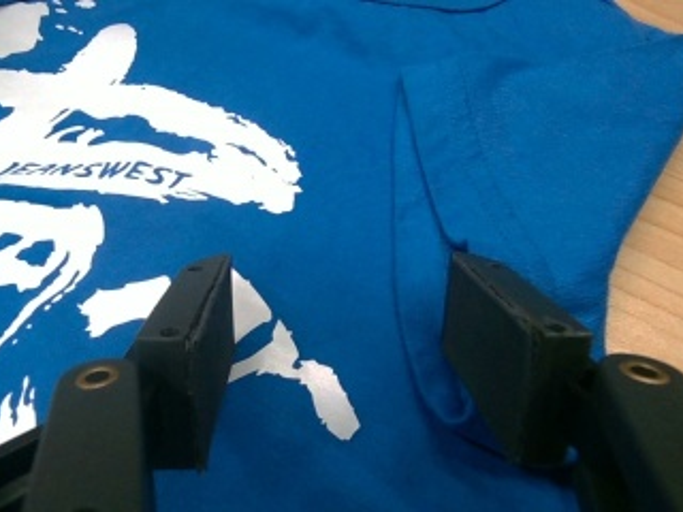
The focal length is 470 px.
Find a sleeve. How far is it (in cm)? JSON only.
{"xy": [536, 144], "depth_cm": 12.1}
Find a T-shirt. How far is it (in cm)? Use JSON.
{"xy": [97, 141], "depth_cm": 14.1}
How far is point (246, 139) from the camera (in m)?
0.142
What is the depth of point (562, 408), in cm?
6.6
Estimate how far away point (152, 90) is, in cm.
15.4
